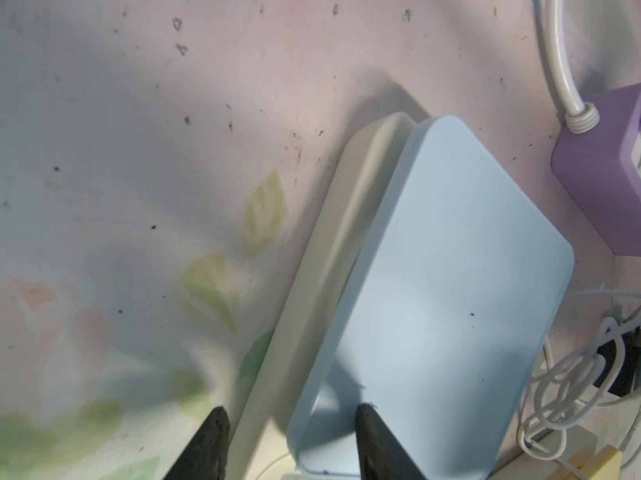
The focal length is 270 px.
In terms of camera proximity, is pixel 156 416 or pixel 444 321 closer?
pixel 156 416

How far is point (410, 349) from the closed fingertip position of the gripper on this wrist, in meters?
0.048

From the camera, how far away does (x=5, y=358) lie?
66 mm

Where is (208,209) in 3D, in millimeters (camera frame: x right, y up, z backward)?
(-40, 10, -91)

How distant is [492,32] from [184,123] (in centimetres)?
15.9

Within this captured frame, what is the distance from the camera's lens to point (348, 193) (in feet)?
0.327

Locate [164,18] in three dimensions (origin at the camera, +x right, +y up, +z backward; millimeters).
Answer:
(-47, 62, -80)

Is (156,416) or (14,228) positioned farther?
(156,416)

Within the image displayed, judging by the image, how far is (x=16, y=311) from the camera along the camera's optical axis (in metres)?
0.067

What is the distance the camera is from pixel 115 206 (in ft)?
0.253

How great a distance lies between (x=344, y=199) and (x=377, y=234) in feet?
0.059

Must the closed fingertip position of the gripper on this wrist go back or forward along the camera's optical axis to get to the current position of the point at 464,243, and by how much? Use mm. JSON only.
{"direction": "forward", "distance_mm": 19}

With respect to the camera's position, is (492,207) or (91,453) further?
(492,207)

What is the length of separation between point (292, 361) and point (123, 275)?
0.205 ft

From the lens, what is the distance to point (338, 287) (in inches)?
3.77

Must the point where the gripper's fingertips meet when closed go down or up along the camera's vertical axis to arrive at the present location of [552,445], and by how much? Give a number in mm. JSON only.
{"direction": "down", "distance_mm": 106}

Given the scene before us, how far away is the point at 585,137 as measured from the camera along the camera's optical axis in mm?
188

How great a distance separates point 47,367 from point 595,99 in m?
0.303

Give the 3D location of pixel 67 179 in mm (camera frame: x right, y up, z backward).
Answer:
(-73, 16, -71)

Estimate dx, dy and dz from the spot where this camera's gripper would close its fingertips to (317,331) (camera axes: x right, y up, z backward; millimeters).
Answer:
(9, 26, -2)

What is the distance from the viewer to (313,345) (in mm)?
93

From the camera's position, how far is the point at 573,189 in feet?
0.686

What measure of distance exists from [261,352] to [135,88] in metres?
0.095

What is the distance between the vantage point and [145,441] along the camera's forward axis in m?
0.086

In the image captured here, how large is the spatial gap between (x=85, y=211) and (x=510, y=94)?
208 mm

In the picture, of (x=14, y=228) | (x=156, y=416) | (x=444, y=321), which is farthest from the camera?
(x=444, y=321)

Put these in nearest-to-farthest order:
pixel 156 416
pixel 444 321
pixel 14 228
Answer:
1. pixel 14 228
2. pixel 156 416
3. pixel 444 321
